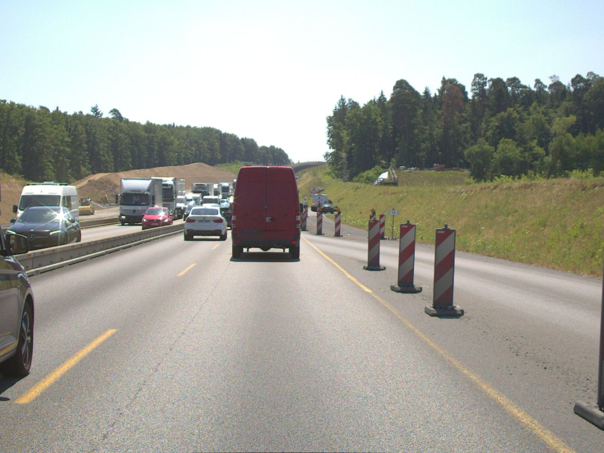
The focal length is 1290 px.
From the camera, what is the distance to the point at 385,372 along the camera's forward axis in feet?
38.6

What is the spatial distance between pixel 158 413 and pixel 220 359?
3167 mm

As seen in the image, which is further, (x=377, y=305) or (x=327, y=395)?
(x=377, y=305)

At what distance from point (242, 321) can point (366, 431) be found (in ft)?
27.5

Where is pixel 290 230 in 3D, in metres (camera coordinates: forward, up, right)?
(35.58, -0.12, -0.32)

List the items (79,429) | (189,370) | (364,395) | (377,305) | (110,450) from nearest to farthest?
(110,450)
(79,429)
(364,395)
(189,370)
(377,305)

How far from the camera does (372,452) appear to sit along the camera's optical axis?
7.98 meters

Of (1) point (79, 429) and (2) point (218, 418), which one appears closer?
(1) point (79, 429)

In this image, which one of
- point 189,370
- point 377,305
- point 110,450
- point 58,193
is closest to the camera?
point 110,450

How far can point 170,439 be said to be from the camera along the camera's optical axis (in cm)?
834

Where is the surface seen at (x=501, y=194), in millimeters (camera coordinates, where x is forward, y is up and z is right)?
(75072, 1850, 11557)

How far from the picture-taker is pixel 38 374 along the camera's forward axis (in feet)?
37.6

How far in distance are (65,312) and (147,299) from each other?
2.89m

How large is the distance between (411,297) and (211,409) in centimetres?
1183

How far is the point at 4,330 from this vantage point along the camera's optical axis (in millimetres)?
9798

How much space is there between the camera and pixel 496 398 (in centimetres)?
1024

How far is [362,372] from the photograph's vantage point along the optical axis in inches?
462

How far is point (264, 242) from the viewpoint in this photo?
117 ft

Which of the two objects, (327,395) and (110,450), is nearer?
(110,450)

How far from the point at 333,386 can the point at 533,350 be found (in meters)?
3.57

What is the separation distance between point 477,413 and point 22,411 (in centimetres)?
332

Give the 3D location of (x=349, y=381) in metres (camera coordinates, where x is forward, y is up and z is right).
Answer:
(11.04, -1.31, 0.40)

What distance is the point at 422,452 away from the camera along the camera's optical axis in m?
8.01
